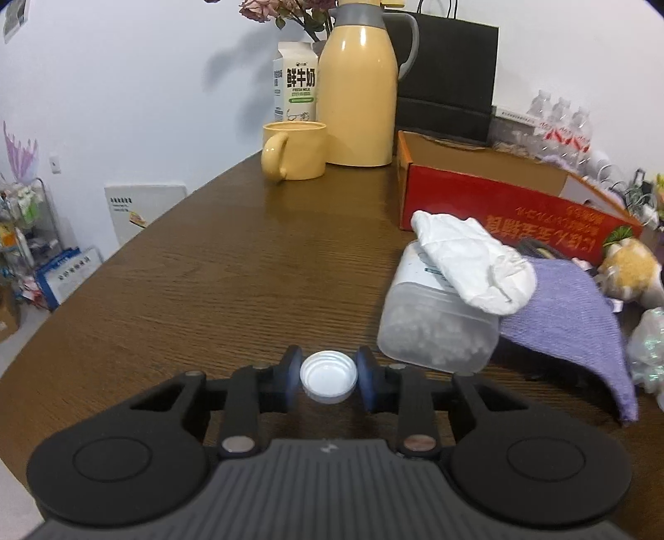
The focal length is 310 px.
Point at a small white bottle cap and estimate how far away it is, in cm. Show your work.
Location: (328, 376)
Endpoints: (328, 350), (328, 404)
Size in the image = 404 - 350 = 54 px
Physical size ≈ 2.4 cm
Distance from the camera = focal length · physical size / size in the image = 310 · 2.4 / 54 = 13.8 cm
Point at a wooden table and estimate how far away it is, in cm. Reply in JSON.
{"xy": [207, 283], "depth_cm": 22.6}
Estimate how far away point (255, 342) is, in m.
0.181
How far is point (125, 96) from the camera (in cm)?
71.1
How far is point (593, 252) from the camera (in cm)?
26.5
